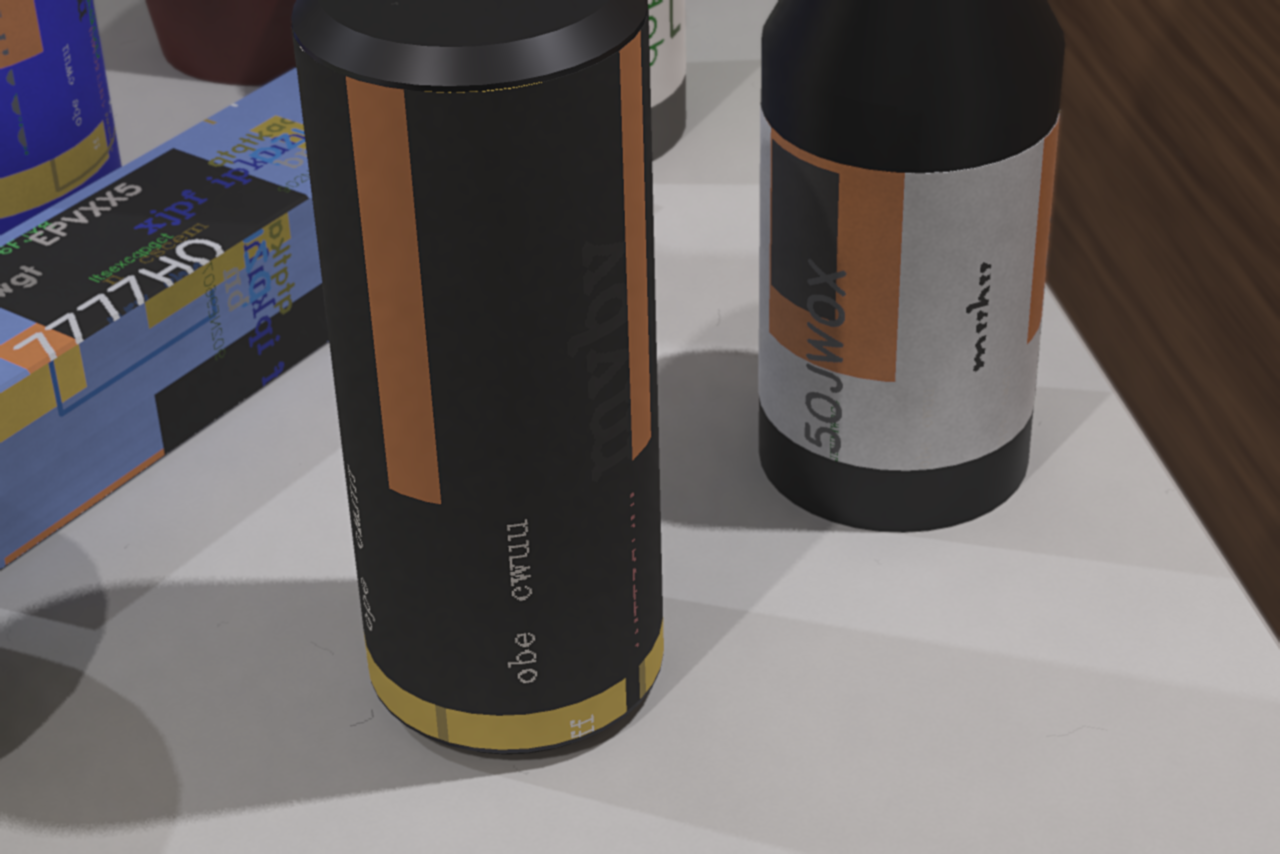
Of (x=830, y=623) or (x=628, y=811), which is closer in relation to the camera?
(x=628, y=811)

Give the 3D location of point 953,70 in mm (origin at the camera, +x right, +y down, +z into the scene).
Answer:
(54, -61, 400)

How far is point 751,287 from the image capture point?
529 mm

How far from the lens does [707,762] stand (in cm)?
40.2

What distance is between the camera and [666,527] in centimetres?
45.6

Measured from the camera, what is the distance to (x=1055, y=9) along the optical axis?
103.8cm

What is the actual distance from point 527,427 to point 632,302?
2.5 centimetres

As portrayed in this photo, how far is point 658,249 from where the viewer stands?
0.54 metres

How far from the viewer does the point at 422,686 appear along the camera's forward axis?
39.6cm

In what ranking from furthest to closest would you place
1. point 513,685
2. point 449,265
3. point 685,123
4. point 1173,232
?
point 1173,232 → point 685,123 → point 513,685 → point 449,265

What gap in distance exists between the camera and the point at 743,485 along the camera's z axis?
467 millimetres

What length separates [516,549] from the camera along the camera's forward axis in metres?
0.37

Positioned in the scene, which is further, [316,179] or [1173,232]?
[1173,232]

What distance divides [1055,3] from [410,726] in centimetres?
71.2

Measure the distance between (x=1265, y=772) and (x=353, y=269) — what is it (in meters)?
0.18

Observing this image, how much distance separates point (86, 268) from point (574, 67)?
0.565 feet

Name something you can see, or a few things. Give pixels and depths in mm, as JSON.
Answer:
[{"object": "can", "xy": [493, 353], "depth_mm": 352}]

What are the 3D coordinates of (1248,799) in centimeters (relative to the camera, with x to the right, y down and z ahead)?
(10.2, 6.2, 39.1)
